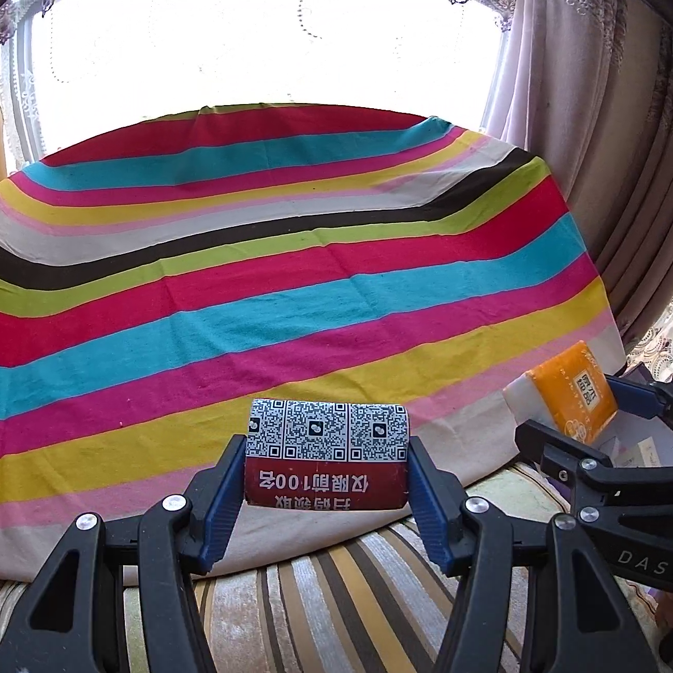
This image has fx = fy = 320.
(1) Which way does the red pack need to move relative to the camera to reach the striped cloth @ (x=246, y=290), farther or closer?
Solution: Farther.
(2) Tell me if the striped cloth @ (x=246, y=290) is up or down from the red pack in this photo.
Solution: Up.
